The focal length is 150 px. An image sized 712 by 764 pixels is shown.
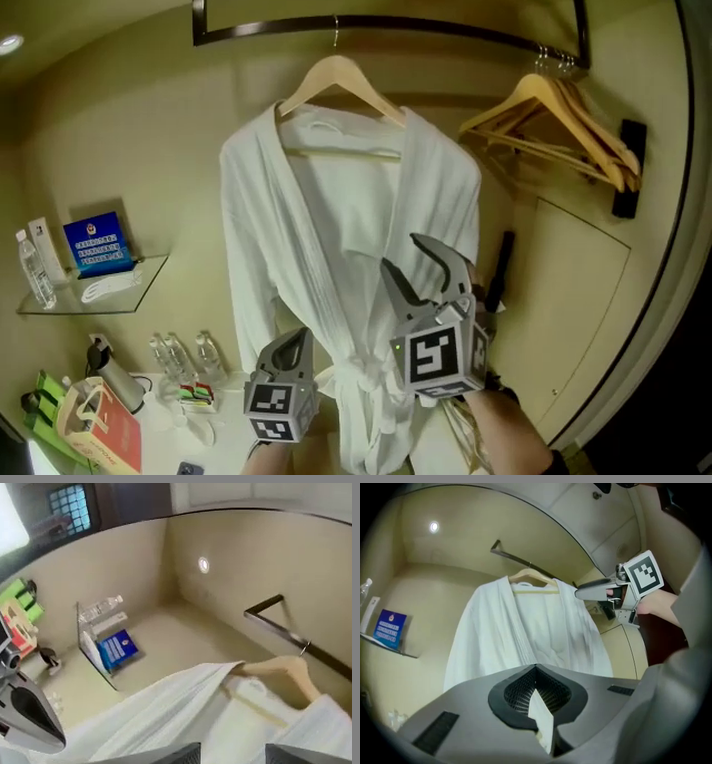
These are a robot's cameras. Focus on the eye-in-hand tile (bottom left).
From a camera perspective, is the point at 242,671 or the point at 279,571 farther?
the point at 279,571

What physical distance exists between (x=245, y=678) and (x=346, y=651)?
0.397 meters

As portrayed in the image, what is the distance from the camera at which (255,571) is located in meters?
0.575

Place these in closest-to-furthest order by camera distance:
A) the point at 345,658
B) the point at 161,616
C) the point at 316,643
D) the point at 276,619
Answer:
1. the point at 345,658
2. the point at 316,643
3. the point at 276,619
4. the point at 161,616

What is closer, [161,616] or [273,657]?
[273,657]

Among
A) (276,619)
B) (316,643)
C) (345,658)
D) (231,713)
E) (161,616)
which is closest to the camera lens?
(231,713)

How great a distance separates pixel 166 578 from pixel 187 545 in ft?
1.030

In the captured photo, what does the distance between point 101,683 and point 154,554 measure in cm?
83.8

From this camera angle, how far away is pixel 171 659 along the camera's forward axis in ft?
2.382

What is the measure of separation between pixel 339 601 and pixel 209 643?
22.93 inches

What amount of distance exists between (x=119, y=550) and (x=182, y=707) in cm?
98.9

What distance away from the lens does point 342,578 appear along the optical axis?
0.279 metres

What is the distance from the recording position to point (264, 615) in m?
0.603

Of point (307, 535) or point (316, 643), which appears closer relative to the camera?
point (307, 535)

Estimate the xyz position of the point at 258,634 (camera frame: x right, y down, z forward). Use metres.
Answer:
(0.390, 0.041, 0.676)

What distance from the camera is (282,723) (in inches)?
6.27

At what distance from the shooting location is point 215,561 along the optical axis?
776 mm

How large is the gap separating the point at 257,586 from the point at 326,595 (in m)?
0.288

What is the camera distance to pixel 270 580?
52.2cm

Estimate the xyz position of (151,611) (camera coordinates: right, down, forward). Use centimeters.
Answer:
(-17.4, -8.6, 115.4)

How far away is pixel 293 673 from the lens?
224 mm

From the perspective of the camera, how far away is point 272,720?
0.176 metres

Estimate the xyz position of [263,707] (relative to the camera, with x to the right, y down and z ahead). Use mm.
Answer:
(143, 142, 207)
